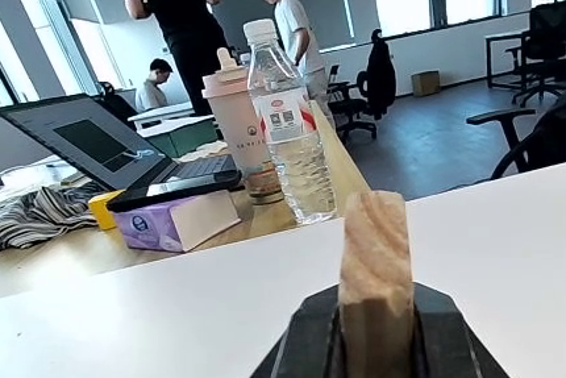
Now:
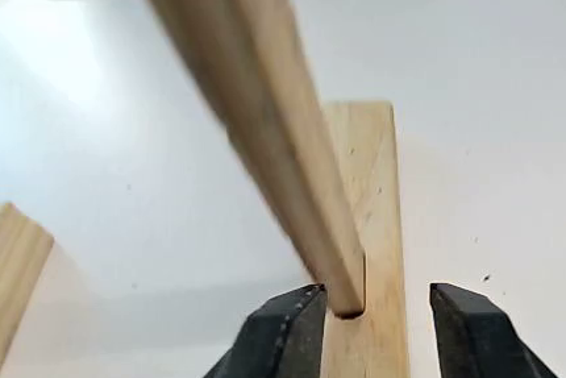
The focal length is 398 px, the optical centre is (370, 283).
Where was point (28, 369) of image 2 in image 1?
out of view
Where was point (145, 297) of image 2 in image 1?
out of view
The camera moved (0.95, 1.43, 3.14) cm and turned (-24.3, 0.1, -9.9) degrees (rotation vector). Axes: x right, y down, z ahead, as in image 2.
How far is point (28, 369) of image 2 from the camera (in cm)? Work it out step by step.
In image 1: out of view, so can't triangulate
Depth by eye ≈ 14.9 cm
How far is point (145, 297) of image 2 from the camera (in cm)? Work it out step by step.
In image 1: out of view, so can't triangulate
Depth by eye ≈ 16.5 cm
